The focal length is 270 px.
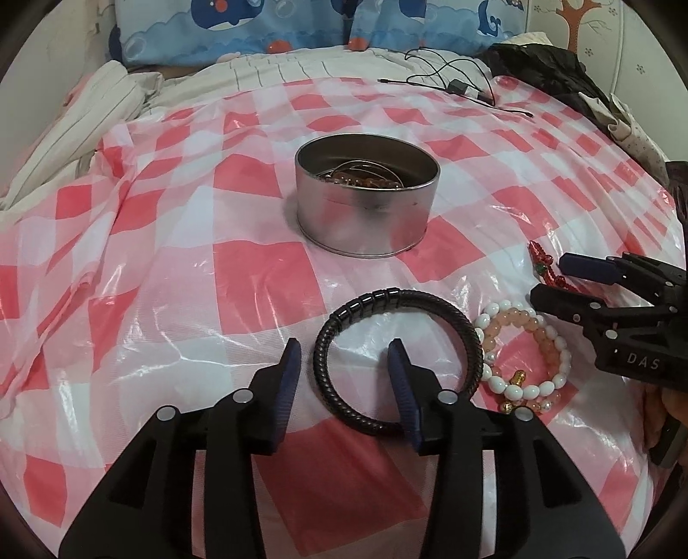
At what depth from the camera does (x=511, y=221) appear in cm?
17.5

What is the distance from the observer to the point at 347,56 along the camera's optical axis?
578 millimetres

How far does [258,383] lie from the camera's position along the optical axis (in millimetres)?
85

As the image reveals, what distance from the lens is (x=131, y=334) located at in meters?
0.099

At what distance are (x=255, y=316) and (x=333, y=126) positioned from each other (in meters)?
0.258

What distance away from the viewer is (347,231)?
15.4cm

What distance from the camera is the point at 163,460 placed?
0.045 metres

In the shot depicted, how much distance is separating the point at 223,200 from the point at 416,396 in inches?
6.41

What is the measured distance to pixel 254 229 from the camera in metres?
0.157

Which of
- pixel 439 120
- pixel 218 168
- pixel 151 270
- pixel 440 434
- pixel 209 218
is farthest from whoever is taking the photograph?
pixel 439 120

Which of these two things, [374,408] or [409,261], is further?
[409,261]

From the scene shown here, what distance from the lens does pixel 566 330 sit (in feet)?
0.400

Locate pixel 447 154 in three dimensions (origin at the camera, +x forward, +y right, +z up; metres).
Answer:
(0.240, 0.111, 0.132)

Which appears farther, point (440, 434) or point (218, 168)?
point (218, 168)

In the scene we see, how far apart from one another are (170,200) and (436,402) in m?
0.217

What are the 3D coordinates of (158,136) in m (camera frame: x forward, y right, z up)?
(0.293, -0.284, 0.222)

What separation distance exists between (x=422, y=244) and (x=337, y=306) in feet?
0.261

